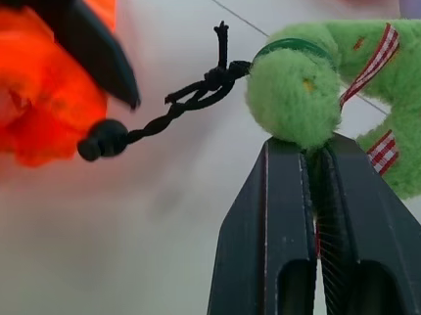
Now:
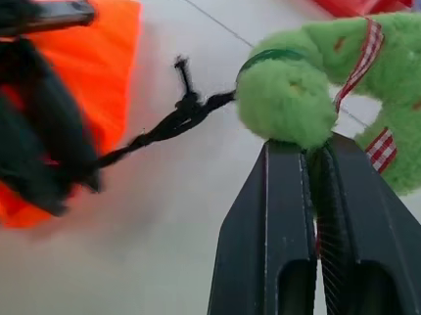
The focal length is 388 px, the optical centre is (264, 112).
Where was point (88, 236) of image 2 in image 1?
[74, 210]
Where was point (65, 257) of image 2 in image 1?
[50, 232]
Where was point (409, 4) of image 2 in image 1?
out of view
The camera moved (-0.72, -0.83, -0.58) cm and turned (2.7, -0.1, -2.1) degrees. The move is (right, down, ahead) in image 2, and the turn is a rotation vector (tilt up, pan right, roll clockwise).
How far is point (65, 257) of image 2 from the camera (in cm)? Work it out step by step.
Match in image 1: (50, 232)
Lens distortion: small
Corrected for the turn = (50, 232) rotated by (-2.7, 0.1, 2.1) degrees = (43, 244)
Disparity in x = 43 - 65 = -22 px
Pixels from centre = 43 - 264 = -221 px
Depth = (focal length · move right - pixels from centre · move ahead) / disparity = (388 · (-0.72) - (-221) · (-0.58)) / (-22) = (-279.36 - 128.18) / (-22) = -407.54 / (-22) = 18.5 cm
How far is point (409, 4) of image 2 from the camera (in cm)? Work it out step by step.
Match in image 1: out of view, so can't triangulate
Estimated depth ≈ 49.7 cm
